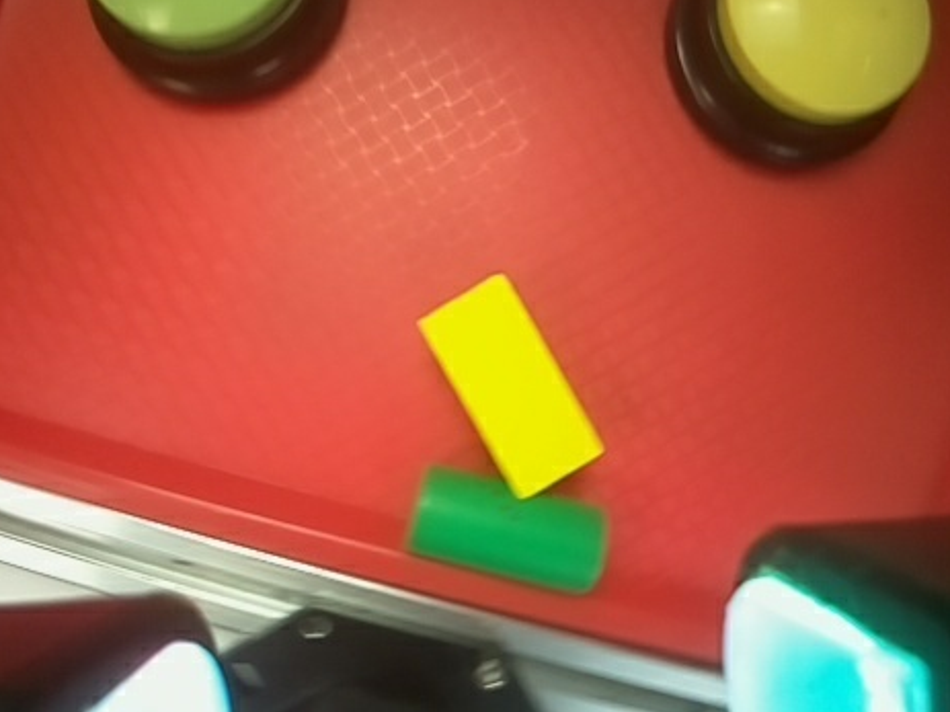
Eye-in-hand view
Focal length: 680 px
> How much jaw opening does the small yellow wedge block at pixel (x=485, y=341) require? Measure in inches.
Best guess: 1.2 inches.
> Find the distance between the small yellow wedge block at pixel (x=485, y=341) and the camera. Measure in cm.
About 20.6 centimeters from the camera.
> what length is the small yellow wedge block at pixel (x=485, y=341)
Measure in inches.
Somewhere around 2.5 inches.
